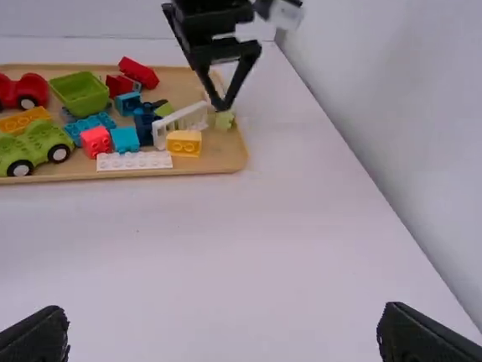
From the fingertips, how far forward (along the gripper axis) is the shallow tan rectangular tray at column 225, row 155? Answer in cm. about 38.9 cm
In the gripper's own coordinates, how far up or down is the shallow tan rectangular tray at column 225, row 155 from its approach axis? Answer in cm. 7.5 cm down
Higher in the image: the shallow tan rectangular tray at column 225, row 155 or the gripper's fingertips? the shallow tan rectangular tray at column 225, row 155
